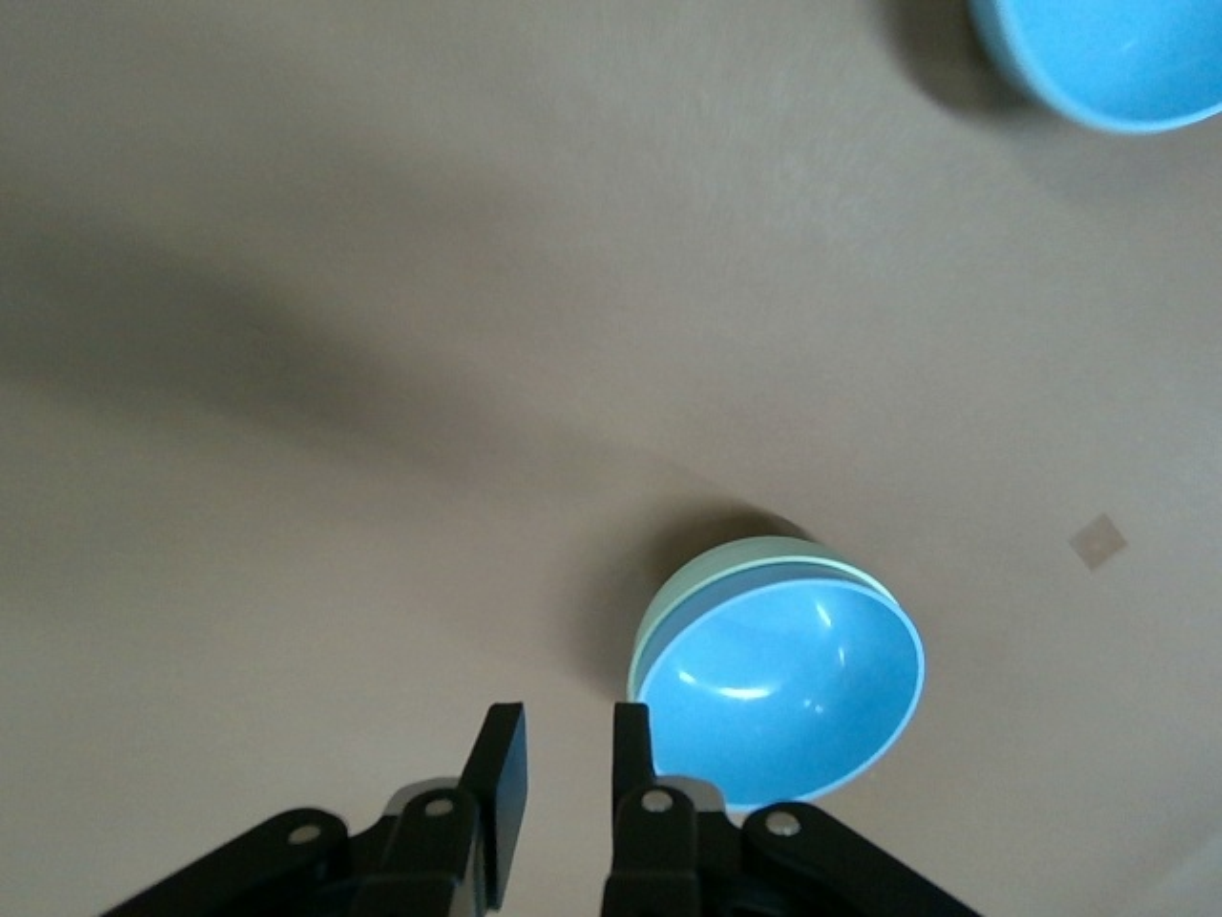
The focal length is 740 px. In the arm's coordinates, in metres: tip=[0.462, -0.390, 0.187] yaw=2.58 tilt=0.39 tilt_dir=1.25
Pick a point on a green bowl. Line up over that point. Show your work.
Green bowl: pixel (709, 575)
Where the gripper would land: (551, 417)
Offset right in the picture ~ 0.064 m
Offset up in the picture ~ -0.059 m
Picture right, in the arm's axes = (cos(yaw), sin(yaw)) = (cos(2.58), sin(2.58)) = (-0.846, 0.533)
Picture up, in the arm's axes = (-sin(yaw), cos(yaw)) = (-0.533, -0.846)
Move = offset right * picture right + offset up * picture up = 0.064 * (-0.846, 0.533) + (-0.059) * (-0.533, -0.846) = (-0.023, 0.084) m
Target = tip + move = (0.462, -0.390) + (-0.023, 0.084) = (0.439, -0.306) m
Length of the move = sqrt((-0.023)**2 + 0.084**2) = 0.087 m
Lined up to begin with (within 0.02 m)? 0.087 >= 0.02, so no
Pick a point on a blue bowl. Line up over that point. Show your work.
Blue bowl: pixel (793, 690)
Where the gripper would land: (551, 417)
Offset right in the picture ~ 0.115 m
Offset up in the picture ~ -0.145 m
Picture right, in the arm's axes = (cos(yaw), sin(yaw)) = (cos(2.58), sin(2.58)) = (-0.846, 0.533)
Picture up, in the arm's axes = (-sin(yaw), cos(yaw)) = (-0.533, -0.846)
Move = offset right * picture right + offset up * picture up = 0.115 * (-0.846, 0.533) + (-0.145) * (-0.533, -0.846) = (-0.020, 0.184) m
Target = tip + move = (0.462, -0.390) + (-0.020, 0.184) = (0.442, -0.206) m
Length of the move = sqrt((-0.020)**2 + 0.184**2) = 0.185 m
Lined up to begin with (within 0.02 m)? 0.185 >= 0.02, so no
